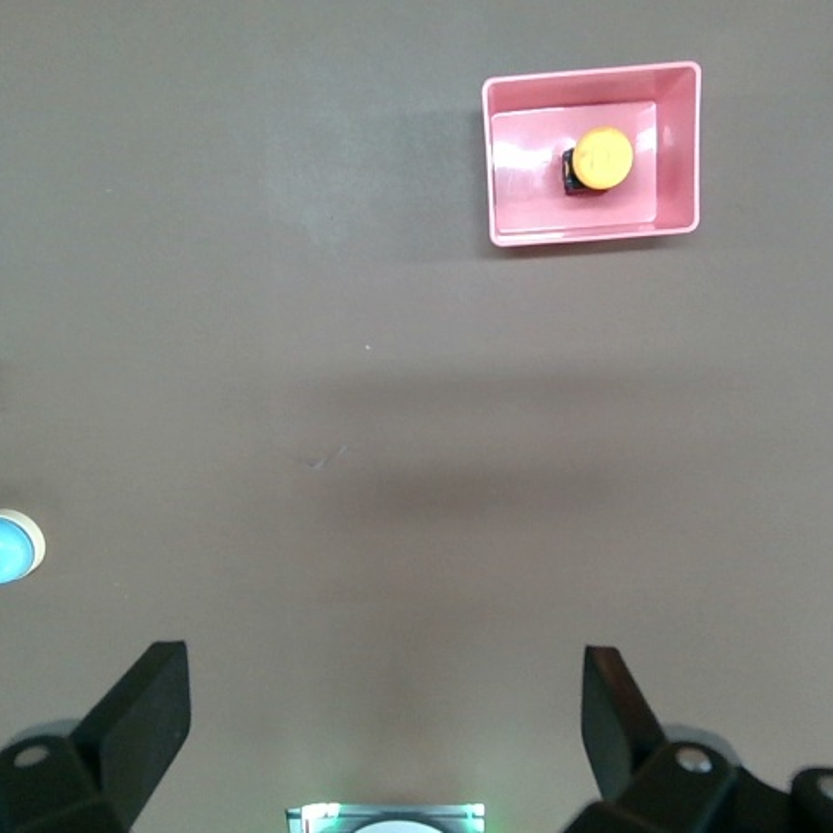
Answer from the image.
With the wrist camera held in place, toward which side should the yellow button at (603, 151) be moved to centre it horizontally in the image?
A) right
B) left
B) left
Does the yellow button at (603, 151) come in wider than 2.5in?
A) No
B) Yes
A) No
